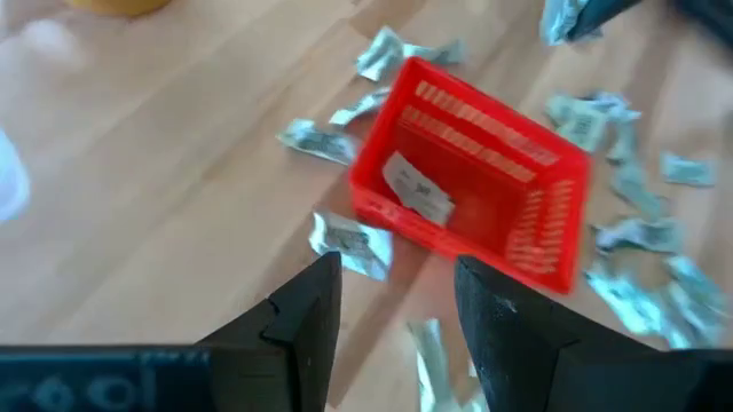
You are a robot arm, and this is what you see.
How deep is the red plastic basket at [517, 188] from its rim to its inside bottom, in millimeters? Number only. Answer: 57
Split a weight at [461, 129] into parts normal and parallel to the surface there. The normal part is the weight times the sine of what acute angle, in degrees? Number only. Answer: 5
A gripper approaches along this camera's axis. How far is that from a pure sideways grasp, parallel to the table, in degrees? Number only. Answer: 64
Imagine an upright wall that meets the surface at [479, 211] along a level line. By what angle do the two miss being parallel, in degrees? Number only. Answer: 88
